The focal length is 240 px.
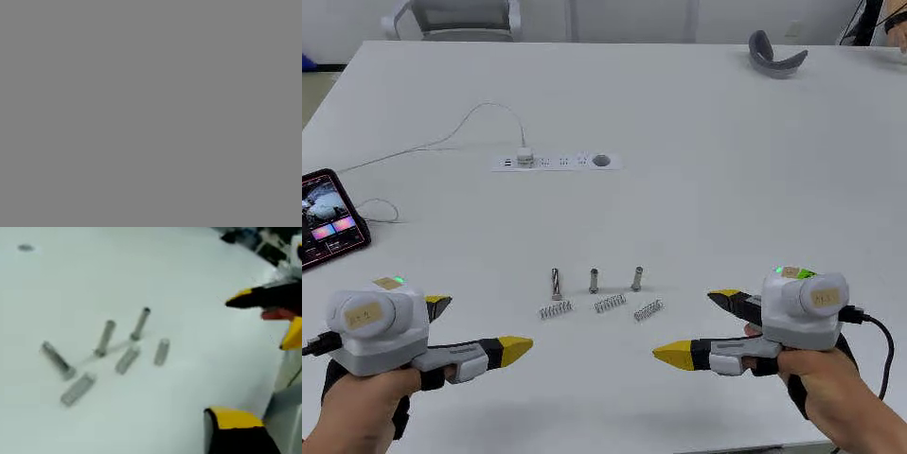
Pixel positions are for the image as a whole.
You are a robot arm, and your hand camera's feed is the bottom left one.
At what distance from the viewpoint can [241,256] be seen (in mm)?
1266

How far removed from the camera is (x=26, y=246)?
0.467m

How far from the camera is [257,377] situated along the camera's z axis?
43.8 cm

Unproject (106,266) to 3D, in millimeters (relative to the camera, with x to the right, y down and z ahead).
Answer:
(-103, -174, 529)

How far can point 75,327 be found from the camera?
1.127 ft

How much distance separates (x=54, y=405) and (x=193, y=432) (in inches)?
7.06

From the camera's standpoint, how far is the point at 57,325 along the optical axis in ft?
1.086

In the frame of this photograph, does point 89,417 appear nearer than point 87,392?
Yes

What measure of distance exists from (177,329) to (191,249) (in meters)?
0.602

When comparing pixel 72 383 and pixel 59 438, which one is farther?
pixel 72 383

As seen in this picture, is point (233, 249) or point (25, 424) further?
point (233, 249)

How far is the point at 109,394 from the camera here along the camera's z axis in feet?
0.936

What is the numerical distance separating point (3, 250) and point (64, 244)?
17.1 centimetres

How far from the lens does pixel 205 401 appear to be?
0.342 metres

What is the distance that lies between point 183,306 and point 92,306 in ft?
0.705

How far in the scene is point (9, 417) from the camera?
205 mm

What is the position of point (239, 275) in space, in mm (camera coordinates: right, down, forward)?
(381, -247, 915)
